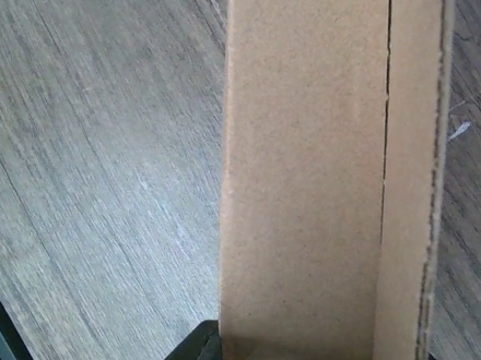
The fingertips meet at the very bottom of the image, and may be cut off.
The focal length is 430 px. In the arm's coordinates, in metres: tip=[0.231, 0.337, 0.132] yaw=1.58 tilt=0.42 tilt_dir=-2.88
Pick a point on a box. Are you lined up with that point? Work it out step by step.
Box: pixel (342, 12)
Where the gripper would land: (298, 343)
Gap right in the image ≈ 0.010 m
Gap up in the image ≈ 0.067 m
Image right, in the arm's axes = (cos(yaw), sin(yaw)) = (cos(1.58), sin(1.58)) = (-0.009, 1.000)
Image up, in the arm's axes = (-sin(yaw), cos(yaw)) = (-1.000, -0.009)
Move = gap right × image right + gap up × image up = 0.010 × (-0.009, 1.000) + 0.067 × (-1.000, -0.009) = (-0.067, 0.009) m
Target = tip + move = (0.231, 0.337) + (-0.067, 0.009) = (0.164, 0.346) m
Length of the move = √((-0.067)² + 0.009²) = 0.068 m
Lined up (within 0.02 m)? 0.068 ≥ 0.02, so no
